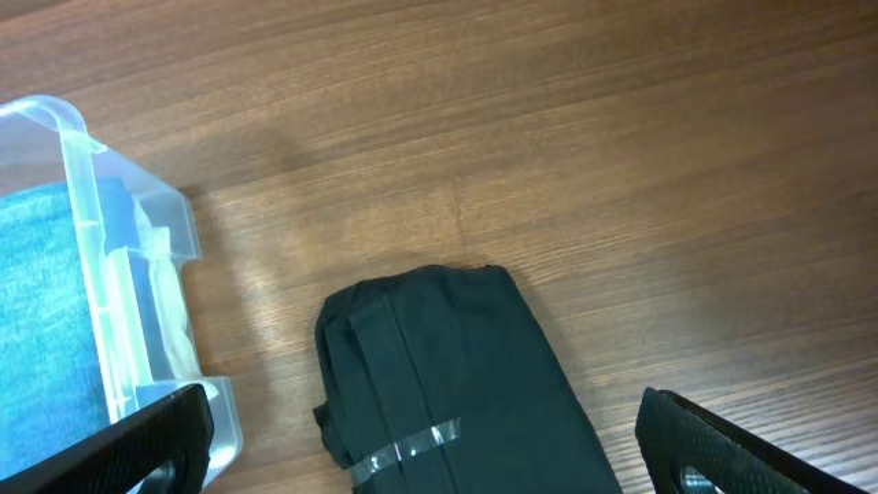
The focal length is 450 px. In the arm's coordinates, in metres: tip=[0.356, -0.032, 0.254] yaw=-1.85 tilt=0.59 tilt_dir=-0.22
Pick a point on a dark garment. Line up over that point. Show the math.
Dark garment: pixel (436, 356)
Spot straight below the gripper: (447, 345)
Error right in the picture ≈ -0.007 m
Error up in the picture ≈ -0.007 m
Picture right, in the arm's axes = (cos(yaw), sin(yaw)) = (cos(-1.85), sin(-1.85)) = (-0.276, -0.961)
Picture up, in the arm's axes = (-sin(yaw), cos(yaw)) = (0.961, -0.276)
Move = error right * picture right + error up * picture up = -0.007 * (-0.276, -0.961) + (-0.007) * (0.961, -0.276) = (-0.005, 0.009) m
New position = tip + move = (0.356, -0.032) + (-0.005, 0.009) = (0.351, -0.023) m
Distance to move = sqrt((-0.005)^2 + 0.009^2) = 0.010 m
Already lined up (within 0.02 m)? 0.010 < 0.02, so yes
